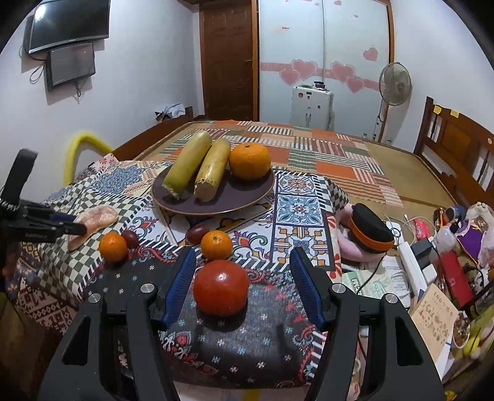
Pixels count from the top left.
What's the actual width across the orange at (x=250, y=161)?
Somewhere near 6.4 centimeters.
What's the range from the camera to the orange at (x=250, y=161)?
27.1 centimeters from the camera.
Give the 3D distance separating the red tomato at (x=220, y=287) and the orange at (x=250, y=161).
18.9 centimeters
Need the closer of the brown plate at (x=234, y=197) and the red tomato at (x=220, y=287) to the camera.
The nearer one is the red tomato.
